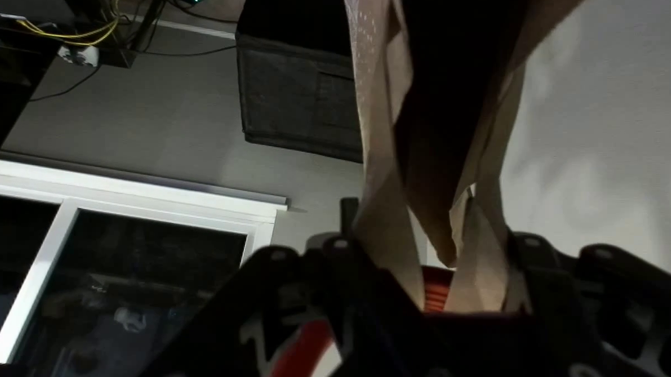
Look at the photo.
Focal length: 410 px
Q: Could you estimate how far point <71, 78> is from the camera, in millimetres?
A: 1642 millimetres from the camera.
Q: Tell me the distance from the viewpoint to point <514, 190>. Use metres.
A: Roughly 0.95 metres.
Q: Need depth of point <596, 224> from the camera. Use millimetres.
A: 670 millimetres from the camera.
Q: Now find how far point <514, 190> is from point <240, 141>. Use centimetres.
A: Just about 107 centimetres.
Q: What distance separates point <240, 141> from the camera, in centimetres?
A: Around 163 centimetres.
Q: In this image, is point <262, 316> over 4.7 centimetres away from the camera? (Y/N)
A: Y
